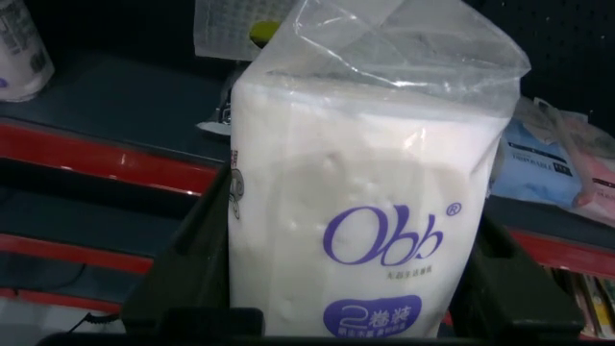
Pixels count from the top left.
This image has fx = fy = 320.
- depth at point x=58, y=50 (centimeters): 38.5
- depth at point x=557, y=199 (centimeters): 40.5
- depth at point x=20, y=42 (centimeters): 31.6
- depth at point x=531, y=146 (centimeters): 41.5
